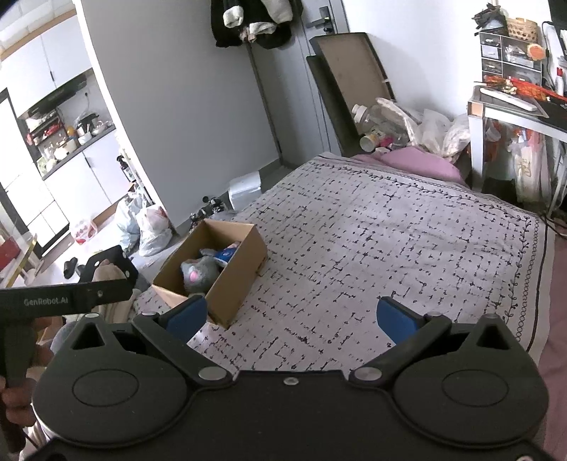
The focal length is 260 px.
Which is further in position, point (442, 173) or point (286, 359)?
point (442, 173)

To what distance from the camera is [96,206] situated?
80.22 inches

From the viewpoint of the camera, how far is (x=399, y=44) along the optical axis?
0.80 m

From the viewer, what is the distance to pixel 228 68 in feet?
4.45

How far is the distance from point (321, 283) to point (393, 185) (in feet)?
1.09

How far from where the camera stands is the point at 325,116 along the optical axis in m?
1.36

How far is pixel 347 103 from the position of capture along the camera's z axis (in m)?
0.83

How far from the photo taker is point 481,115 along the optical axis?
1.439 ft

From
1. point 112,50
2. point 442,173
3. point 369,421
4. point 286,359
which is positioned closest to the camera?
point 369,421

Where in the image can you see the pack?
(226,254)

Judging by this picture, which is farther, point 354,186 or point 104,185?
point 104,185

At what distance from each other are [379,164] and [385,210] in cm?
24.5

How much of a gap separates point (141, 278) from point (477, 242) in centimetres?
152.2

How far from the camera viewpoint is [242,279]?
1.596 feet

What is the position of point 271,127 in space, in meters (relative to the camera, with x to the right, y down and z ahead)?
(-0.135, -0.740, 1.740)

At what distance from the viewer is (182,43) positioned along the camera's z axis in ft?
3.59

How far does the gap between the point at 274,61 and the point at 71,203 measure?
7.123 ft

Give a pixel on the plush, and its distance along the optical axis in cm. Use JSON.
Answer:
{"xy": [200, 271], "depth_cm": 47.8}

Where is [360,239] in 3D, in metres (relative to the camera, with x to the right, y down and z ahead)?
(0.144, 0.012, 0.533)
